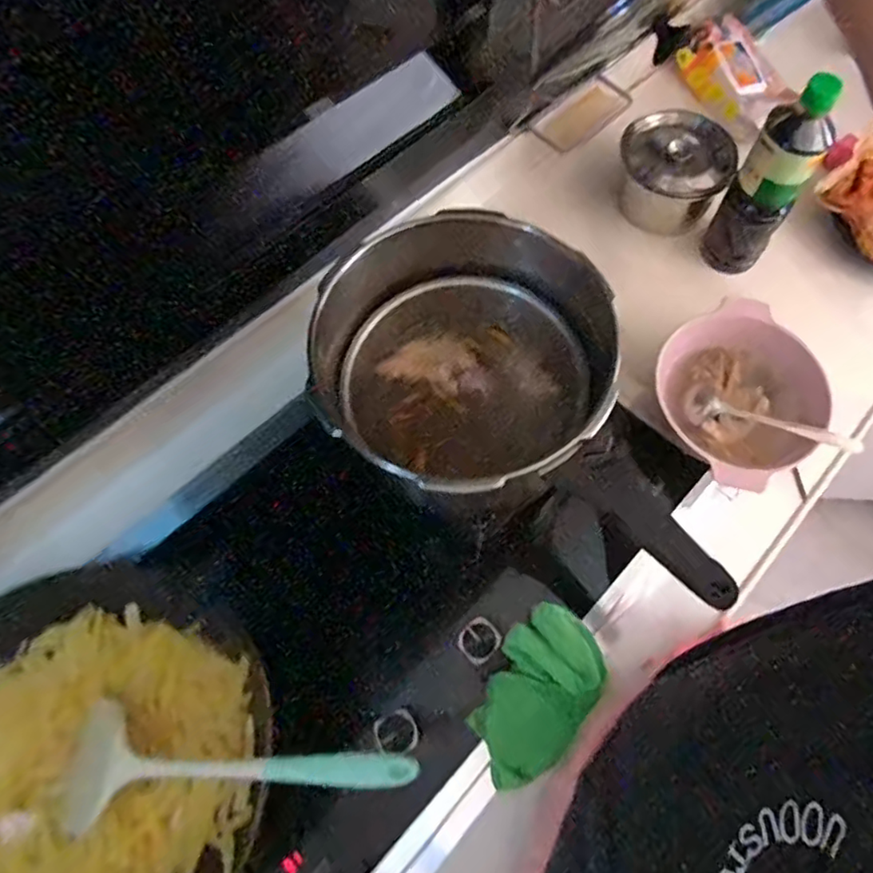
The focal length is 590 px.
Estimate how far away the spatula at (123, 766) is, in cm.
42.5
